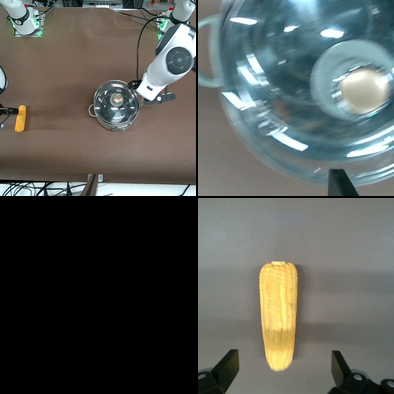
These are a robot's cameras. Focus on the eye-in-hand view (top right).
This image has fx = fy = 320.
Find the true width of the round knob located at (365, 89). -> About 3.4 cm across.
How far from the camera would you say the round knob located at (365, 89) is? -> Depth: 24.2 cm.
